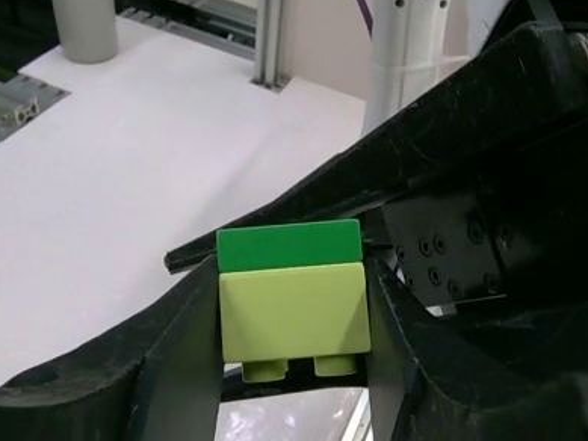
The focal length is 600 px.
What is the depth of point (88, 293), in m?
0.568
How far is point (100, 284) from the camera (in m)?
0.578
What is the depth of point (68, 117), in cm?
75.6
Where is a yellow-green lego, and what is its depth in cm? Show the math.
Location: (284, 313)
Edges: (290, 267), (297, 358)
Span in pixels = √((297 - 290)² + (358 - 267)²) = 91 px
Actual span ≈ 2.0 cm
Depth = focal length · actual span / span in pixels = 600 · 2.0 / 91 = 13.2 cm
